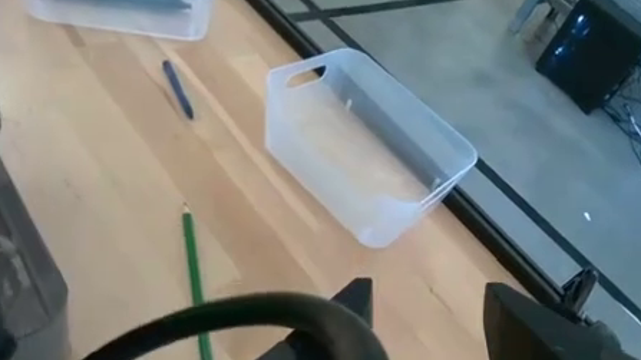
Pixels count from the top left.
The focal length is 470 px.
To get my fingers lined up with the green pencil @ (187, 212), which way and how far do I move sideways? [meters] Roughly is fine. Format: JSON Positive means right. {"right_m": -0.19}
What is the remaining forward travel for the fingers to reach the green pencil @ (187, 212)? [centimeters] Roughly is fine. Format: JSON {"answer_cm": 29}
